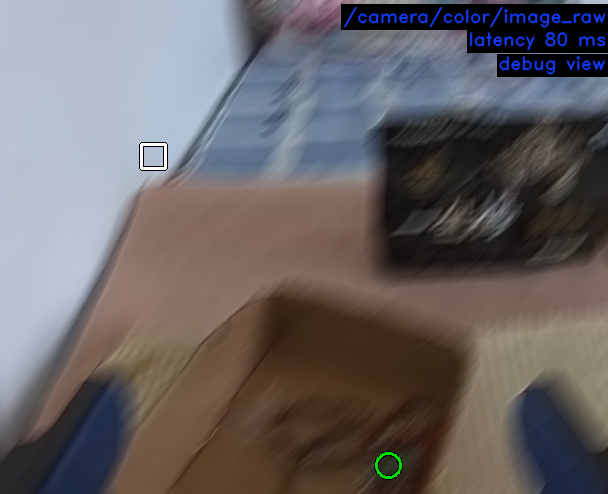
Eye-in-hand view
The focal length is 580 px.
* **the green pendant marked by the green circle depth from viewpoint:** 35.7 centimetres.
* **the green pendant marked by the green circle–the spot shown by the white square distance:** 53.9 centimetres.
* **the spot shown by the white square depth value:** 75.2 centimetres.
